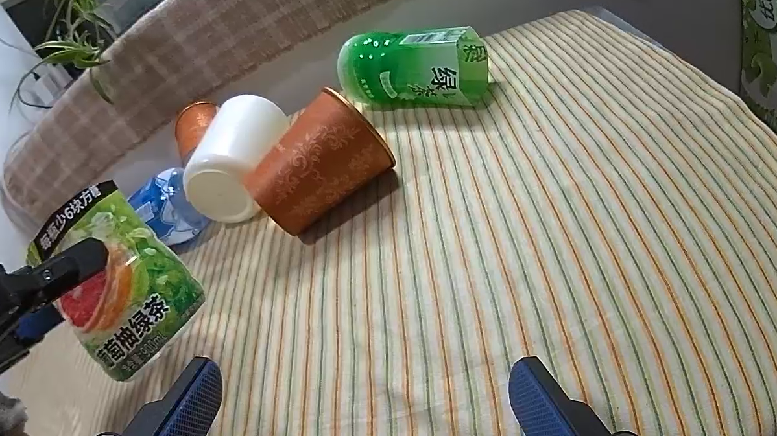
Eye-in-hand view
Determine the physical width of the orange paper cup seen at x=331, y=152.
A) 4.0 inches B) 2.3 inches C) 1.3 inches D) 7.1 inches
B) 2.3 inches
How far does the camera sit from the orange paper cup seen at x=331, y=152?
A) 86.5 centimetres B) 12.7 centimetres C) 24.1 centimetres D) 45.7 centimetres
C) 24.1 centimetres
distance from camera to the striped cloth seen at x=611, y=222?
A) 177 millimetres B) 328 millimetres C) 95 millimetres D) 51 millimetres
A) 177 millimetres
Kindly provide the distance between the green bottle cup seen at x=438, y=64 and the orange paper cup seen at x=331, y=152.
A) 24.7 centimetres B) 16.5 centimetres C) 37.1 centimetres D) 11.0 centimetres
D) 11.0 centimetres
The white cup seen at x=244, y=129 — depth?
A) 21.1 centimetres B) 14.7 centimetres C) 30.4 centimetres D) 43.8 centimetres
C) 30.4 centimetres
